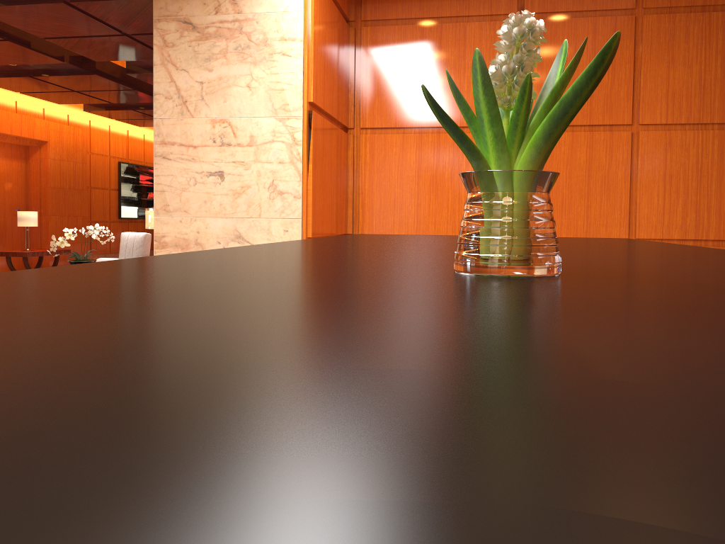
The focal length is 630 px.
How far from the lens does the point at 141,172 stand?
16.9m

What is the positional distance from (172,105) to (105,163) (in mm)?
12670

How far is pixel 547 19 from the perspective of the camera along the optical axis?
4466mm

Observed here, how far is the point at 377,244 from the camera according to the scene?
1.35 metres

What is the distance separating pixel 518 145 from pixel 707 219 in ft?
14.3

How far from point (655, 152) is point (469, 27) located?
5.23 ft

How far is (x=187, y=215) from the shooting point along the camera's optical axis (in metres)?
3.81

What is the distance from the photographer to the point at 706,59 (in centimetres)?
430

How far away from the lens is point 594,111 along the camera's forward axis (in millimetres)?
4435

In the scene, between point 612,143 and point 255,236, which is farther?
point 612,143

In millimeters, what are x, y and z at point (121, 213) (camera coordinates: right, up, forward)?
(-6129, 847, 15951)

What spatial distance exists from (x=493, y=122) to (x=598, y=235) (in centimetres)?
417

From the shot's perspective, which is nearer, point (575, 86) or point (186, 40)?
point (575, 86)

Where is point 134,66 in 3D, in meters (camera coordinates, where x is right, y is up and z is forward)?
(-3.33, 2.63, 9.14)

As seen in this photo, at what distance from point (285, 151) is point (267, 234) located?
19.9 inches

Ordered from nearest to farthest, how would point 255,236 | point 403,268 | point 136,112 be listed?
point 403,268, point 255,236, point 136,112

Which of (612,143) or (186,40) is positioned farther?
(612,143)

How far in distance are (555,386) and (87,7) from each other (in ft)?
23.3

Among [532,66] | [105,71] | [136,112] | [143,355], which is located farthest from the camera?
[136,112]

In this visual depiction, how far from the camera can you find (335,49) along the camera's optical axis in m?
4.27

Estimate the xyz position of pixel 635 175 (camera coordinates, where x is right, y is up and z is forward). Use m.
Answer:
(1.93, 0.50, 4.43)

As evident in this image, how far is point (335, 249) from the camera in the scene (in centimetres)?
108

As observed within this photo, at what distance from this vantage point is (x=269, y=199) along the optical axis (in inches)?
146
